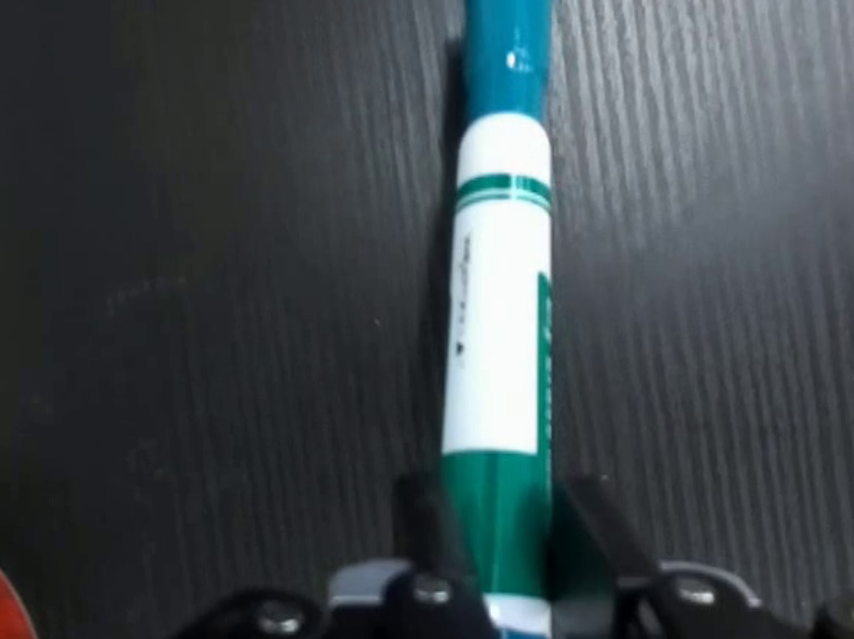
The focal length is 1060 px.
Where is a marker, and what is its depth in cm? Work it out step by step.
Pixel: (500, 370)
Edge pixels: (451, 305), (550, 305)
Apparent size = 550 - 451 = 99 px
Real size ≈ 1.7 cm
Depth = focal length * real size / apparent size = 1060 * 1.7 / 99 = 18.2 cm
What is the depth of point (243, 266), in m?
0.236
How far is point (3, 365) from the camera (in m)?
0.243
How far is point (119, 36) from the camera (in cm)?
23.5
